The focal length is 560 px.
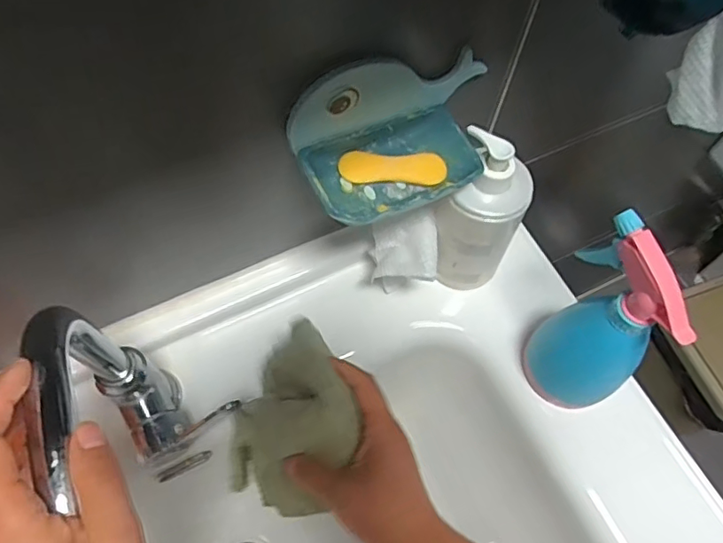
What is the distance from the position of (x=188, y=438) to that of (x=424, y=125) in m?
0.306

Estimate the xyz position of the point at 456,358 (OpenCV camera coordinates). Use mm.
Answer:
(93, 85, 549)

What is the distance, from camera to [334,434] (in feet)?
1.273

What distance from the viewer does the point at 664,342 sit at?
108.3cm

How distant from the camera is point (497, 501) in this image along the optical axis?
51.3cm

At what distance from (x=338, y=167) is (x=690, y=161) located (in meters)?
1.117

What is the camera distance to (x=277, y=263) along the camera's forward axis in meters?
0.557

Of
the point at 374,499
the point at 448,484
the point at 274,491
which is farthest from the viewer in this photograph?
the point at 448,484

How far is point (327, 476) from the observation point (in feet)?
1.250

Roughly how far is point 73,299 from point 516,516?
17.80 inches

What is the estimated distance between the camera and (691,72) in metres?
0.374

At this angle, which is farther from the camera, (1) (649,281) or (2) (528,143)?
(2) (528,143)

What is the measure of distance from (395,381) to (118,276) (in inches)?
11.52

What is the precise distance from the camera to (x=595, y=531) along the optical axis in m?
0.486

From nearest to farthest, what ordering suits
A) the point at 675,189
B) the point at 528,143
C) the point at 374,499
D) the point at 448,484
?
the point at 374,499 < the point at 448,484 < the point at 528,143 < the point at 675,189

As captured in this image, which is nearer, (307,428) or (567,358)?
(307,428)

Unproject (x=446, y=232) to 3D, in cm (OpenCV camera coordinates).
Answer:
(7.7, -3.5, 51.2)

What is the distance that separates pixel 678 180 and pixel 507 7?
109.9 cm

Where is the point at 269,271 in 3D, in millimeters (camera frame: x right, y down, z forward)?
(-91, 0, 555)

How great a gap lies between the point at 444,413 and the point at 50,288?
0.385 m

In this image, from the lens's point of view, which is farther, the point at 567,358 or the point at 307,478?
the point at 567,358

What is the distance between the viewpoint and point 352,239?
56.0cm

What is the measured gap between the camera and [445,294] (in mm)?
570
